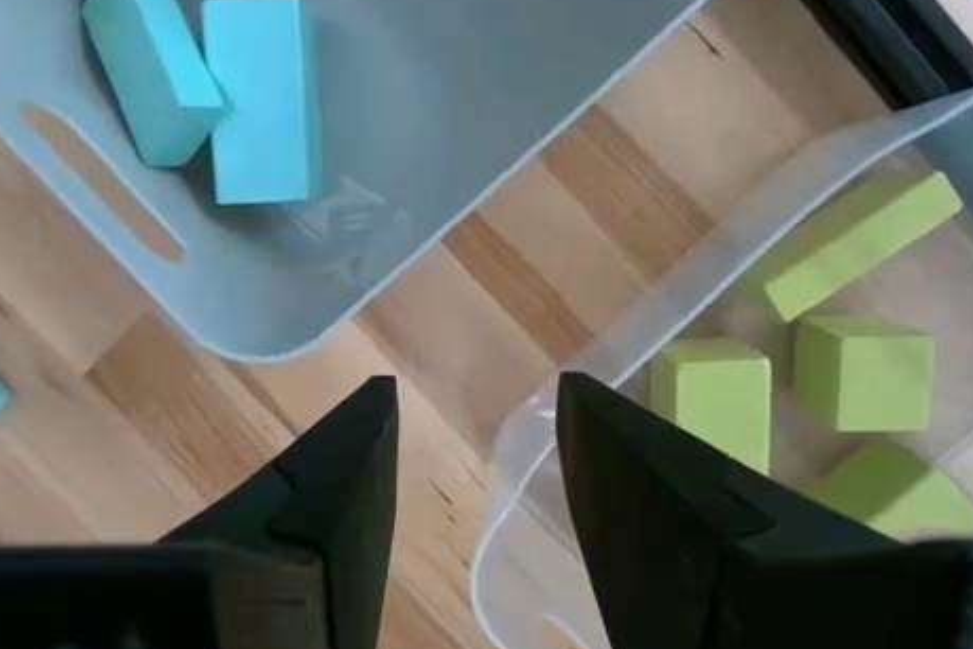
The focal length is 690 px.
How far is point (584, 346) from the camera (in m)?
0.25
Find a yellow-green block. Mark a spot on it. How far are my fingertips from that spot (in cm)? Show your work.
Where the fingertips would meet: pixel (486, 401), depth: about 10.9 cm
Yellow-green block: pixel (895, 206), depth: about 20.3 cm
Forward = object depth - fingertip depth = 20.3 - 10.9 = 9.4 cm
Right of the fingertips: about 13.1 cm
Down from the fingertips: about -4.2 cm
Total distance = sqrt(forward^2 + right^2 + down^2) = sqrt(9.4^2 + 13.1^2 + (-4.2)^2) = 16.7 cm
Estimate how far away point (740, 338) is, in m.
0.24
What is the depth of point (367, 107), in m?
0.24
